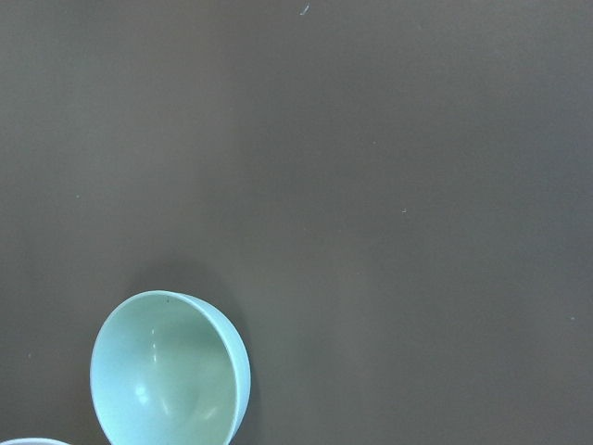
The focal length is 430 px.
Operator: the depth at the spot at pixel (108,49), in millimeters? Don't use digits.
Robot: four hundred twenty millimetres
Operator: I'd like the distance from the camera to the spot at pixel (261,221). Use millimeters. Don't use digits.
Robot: three hundred fifty millimetres
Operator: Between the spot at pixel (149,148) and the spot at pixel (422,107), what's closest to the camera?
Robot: the spot at pixel (422,107)
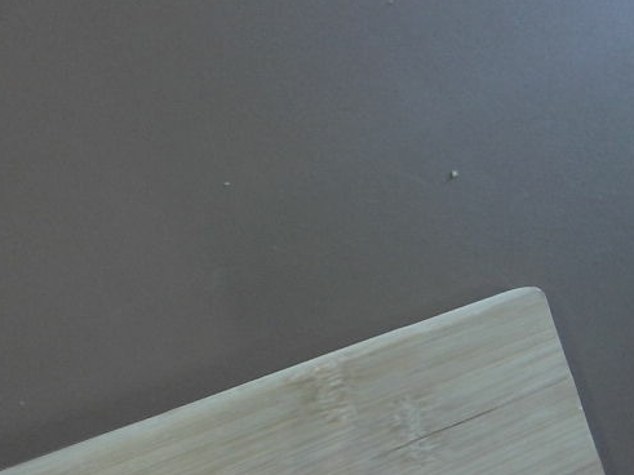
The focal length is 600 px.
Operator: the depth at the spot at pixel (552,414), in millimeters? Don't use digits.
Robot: two hundred five millimetres
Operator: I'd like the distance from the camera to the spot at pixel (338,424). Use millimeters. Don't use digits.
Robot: one hundred eighty-eight millimetres
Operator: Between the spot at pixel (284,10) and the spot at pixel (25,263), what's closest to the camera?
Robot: the spot at pixel (25,263)
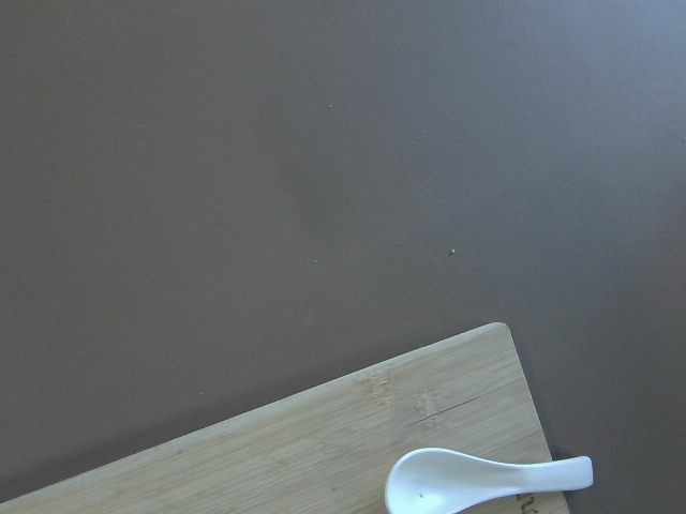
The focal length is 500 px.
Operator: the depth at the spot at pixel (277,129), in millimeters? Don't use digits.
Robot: two hundred eighty-five millimetres
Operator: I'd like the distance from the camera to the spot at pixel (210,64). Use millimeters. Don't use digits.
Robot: two hundred eighty millimetres
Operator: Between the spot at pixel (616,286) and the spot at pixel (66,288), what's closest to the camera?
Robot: the spot at pixel (66,288)
